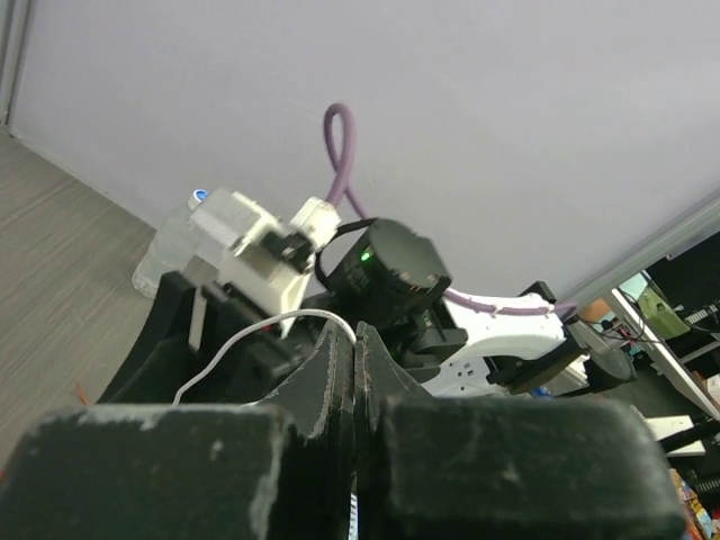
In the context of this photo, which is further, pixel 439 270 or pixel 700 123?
pixel 700 123

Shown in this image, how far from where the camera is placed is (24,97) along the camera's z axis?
0.752 meters

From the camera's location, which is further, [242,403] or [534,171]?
[534,171]

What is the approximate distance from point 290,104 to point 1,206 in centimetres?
46.3

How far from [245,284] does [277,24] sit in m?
0.535

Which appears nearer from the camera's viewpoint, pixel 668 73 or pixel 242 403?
pixel 242 403

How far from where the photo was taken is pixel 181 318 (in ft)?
0.830

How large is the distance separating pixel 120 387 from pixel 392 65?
56.8 cm

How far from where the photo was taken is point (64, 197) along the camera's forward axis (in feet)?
2.417

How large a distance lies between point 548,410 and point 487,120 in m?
0.697

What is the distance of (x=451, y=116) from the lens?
2.192 feet

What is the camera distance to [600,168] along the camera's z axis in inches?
26.76

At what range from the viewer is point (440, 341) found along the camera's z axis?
35.4cm

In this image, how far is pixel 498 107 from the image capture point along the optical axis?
65.1 centimetres

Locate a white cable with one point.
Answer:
(260,324)

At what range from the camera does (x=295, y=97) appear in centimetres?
68.7

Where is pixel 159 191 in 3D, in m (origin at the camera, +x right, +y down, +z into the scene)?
(-0.377, -0.150, 0.821)

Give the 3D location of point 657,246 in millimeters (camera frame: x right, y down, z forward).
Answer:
(489, -42, 720)
